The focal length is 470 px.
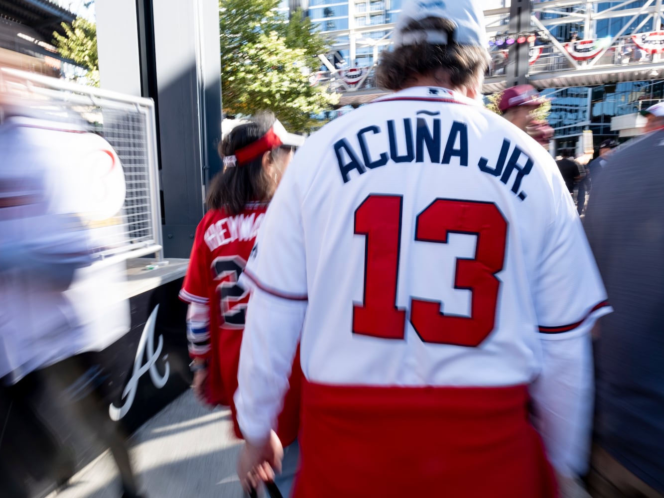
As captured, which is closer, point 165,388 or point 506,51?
point 165,388

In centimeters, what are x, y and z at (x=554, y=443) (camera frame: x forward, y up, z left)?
(113, -47, -54)

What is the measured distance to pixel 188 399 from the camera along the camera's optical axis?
147 inches

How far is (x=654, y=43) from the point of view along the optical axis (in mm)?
19707

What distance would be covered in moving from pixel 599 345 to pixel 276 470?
1.01 m

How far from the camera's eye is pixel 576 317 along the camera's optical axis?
1.06 m

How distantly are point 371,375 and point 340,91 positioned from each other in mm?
24310

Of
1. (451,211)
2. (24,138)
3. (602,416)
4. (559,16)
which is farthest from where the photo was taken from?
(559,16)

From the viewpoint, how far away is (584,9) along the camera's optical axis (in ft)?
88.9

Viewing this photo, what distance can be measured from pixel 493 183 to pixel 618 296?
572 mm

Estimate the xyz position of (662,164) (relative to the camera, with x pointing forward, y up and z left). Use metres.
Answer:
(1.18, 0.22, -0.85)

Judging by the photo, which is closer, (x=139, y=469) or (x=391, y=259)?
(x=391, y=259)

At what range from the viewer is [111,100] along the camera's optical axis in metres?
3.34

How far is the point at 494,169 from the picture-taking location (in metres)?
1.03

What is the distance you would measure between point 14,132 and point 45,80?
1.15 metres

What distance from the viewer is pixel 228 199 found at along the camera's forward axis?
6.87ft

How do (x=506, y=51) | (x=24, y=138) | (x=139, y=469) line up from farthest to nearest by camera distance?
(x=506, y=51) → (x=139, y=469) → (x=24, y=138)

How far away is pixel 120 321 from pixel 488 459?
6.56 ft

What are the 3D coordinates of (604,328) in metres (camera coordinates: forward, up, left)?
(1.34, -0.23, -0.79)

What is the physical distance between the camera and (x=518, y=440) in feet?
3.41

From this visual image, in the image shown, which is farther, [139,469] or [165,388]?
[165,388]

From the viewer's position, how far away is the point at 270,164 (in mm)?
2152

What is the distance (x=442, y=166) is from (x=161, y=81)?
173 inches
